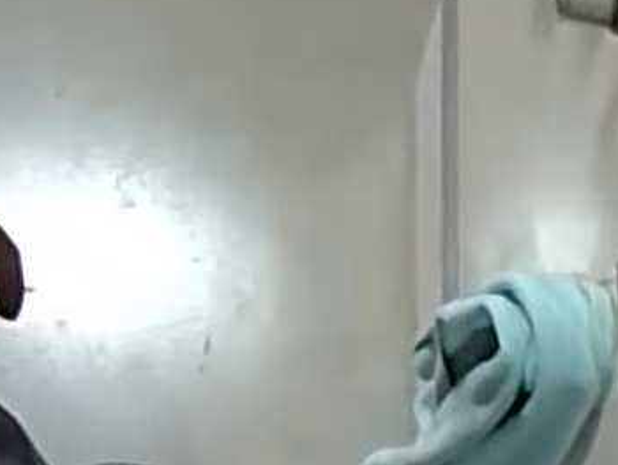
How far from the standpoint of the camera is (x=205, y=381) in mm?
1438

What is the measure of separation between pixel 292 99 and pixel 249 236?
161 millimetres

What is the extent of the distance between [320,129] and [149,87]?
21.8 cm

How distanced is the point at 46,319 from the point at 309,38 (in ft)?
1.398

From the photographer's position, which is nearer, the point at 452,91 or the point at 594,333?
the point at 594,333

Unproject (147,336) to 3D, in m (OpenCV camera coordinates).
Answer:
(-0.180, 0.116, 1.452)

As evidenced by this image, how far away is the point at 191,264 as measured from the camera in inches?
58.26

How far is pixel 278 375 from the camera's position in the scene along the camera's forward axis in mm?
1439

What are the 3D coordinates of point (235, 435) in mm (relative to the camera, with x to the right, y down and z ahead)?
(-80, 222, 1418)

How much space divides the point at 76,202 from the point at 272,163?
23.1 cm

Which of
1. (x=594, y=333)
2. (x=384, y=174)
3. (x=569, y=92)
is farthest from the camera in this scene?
(x=384, y=174)

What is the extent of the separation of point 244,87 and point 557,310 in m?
0.964

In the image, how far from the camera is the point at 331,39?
1.431 meters

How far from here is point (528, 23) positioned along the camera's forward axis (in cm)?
131.3

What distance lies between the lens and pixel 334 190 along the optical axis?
151.4cm

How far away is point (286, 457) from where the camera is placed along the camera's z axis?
1406mm

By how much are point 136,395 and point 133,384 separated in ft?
0.043

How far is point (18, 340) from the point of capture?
4.720 feet

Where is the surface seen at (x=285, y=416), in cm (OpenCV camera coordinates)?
(-2.6, 20.1, 142.4)

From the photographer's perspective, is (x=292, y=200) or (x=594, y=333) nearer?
(x=594, y=333)

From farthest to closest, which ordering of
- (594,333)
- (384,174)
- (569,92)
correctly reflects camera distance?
1. (384,174)
2. (569,92)
3. (594,333)

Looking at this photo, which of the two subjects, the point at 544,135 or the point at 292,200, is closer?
the point at 544,135

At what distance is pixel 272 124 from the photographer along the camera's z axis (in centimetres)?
150.9
